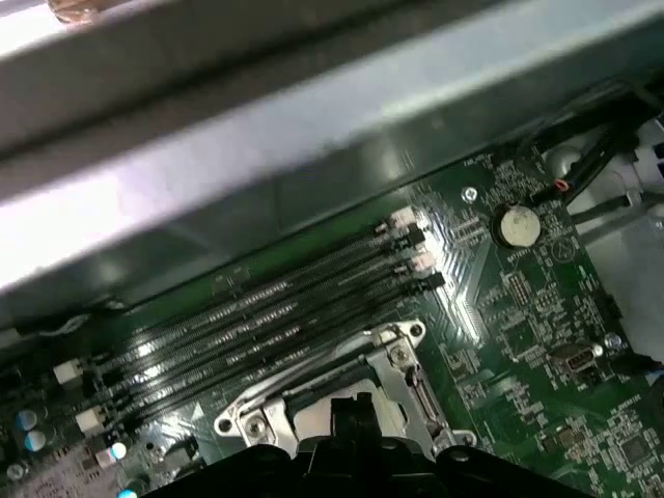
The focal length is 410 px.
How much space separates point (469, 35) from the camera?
42 millimetres

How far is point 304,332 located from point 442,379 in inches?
2.66

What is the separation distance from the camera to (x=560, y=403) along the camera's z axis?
0.640 ft

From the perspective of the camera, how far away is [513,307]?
196 mm

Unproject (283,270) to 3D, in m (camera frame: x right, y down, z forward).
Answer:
(-0.020, 0.008, 0.184)

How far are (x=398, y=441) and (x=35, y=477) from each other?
6.13 inches

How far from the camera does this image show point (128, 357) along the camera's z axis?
173 mm

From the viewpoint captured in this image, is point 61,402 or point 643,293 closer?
point 61,402

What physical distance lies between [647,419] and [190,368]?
219mm

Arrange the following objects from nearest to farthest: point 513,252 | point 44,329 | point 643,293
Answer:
1. point 44,329
2. point 513,252
3. point 643,293

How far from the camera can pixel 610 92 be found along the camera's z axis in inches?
8.72

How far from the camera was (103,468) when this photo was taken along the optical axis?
171 millimetres

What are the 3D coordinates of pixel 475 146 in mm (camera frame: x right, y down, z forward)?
(69, -50, 193)

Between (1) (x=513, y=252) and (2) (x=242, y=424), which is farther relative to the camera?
(1) (x=513, y=252)

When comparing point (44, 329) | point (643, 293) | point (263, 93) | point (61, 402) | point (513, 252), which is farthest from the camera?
point (643, 293)

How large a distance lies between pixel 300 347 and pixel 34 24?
205 mm

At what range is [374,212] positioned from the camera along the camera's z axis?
190 mm

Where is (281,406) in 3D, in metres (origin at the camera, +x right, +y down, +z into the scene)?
(-0.021, 0.065, 0.175)

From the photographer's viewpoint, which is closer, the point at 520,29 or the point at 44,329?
the point at 520,29

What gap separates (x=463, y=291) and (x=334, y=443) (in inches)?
4.34

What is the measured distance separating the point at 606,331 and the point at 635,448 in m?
0.058

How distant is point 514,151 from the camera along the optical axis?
0.662 feet

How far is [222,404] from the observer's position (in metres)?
0.178
